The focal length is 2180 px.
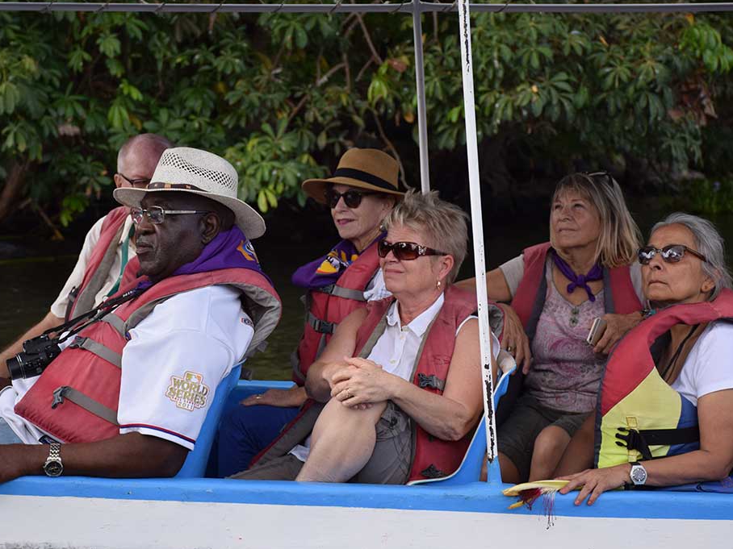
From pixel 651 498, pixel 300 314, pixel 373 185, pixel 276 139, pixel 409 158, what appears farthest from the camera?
pixel 409 158

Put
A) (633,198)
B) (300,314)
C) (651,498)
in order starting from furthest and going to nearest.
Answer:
1. (633,198)
2. (300,314)
3. (651,498)

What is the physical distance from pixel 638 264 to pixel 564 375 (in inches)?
17.7

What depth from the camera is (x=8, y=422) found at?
249 inches

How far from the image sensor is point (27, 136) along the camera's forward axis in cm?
1622

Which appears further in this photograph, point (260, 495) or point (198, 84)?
point (198, 84)

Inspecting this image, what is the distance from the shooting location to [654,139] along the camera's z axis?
2923cm

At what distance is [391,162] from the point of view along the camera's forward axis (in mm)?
7871

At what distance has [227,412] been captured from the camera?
25.4ft

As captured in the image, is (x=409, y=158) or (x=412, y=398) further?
(x=409, y=158)

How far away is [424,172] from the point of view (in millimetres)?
9141

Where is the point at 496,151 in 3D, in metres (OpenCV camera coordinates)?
(1.93, -1.83, 32.25)

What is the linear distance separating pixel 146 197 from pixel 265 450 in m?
1.03

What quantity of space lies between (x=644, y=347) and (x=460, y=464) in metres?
0.59

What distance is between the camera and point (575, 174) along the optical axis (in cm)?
735

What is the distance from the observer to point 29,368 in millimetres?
6579

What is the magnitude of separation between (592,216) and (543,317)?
15.6 inches

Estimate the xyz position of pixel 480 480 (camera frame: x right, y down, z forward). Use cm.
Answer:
(34, 61, 650)

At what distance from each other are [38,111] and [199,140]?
5.46ft

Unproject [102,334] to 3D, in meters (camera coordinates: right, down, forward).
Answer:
(-0.74, 0.17, 6.13)

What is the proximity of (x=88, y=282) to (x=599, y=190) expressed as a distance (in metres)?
2.19

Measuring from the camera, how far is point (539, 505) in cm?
558

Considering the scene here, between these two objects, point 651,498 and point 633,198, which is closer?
point 651,498
